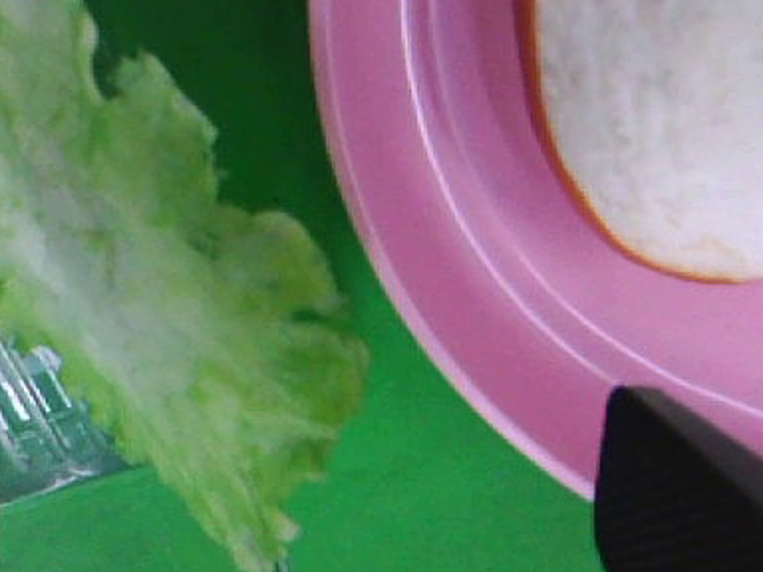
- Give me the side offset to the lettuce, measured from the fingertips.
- That's 1.4cm to the left.
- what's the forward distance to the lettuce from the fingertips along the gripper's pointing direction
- Something like 2.8cm.
